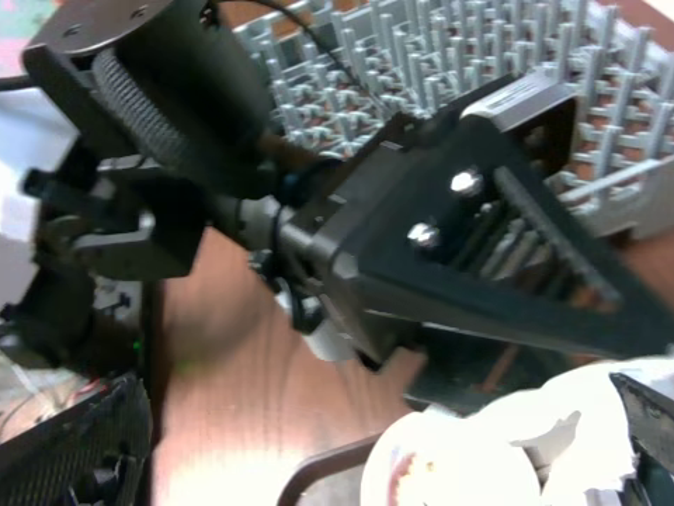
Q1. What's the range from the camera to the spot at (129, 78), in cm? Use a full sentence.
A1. The distance from the camera to the spot at (129, 78) is 15.0 centimeters.

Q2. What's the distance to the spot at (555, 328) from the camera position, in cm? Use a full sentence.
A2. The camera is separated from the spot at (555, 328) by 10.2 centimeters.

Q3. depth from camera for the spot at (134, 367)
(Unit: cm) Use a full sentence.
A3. The z-distance from the camera to the spot at (134, 367) is 46.9 centimeters.

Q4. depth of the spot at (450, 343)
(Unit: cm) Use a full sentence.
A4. Along the camera's viewing axis, the spot at (450, 343) is 18.6 centimeters out.

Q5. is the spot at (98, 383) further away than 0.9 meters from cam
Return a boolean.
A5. false

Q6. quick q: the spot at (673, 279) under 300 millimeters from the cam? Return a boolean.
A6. false

